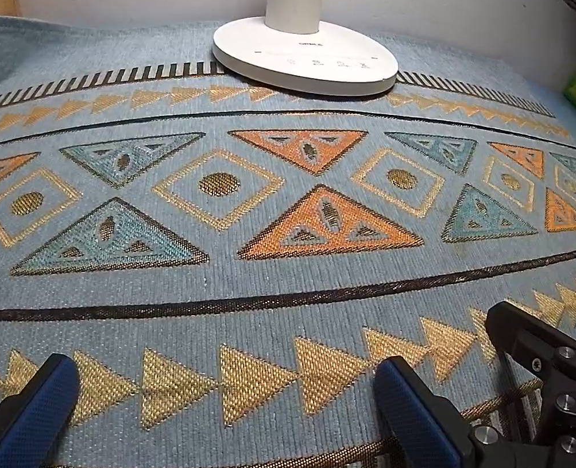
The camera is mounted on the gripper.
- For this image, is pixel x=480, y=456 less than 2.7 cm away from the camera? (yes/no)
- no
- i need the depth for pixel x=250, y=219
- 15.3 cm
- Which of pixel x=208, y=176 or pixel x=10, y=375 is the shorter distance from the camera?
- pixel x=10, y=375
